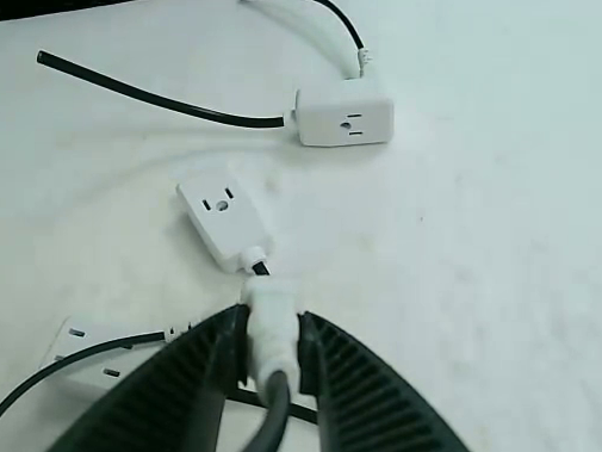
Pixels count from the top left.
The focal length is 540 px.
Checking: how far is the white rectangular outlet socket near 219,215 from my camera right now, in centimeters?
25.0 centimeters.
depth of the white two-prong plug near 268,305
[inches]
5.5 inches.
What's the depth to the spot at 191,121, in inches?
12.6 inches.
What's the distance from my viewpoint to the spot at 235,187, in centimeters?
25.7 centimeters.
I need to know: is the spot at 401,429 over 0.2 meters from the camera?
No.
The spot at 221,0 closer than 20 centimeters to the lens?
No.
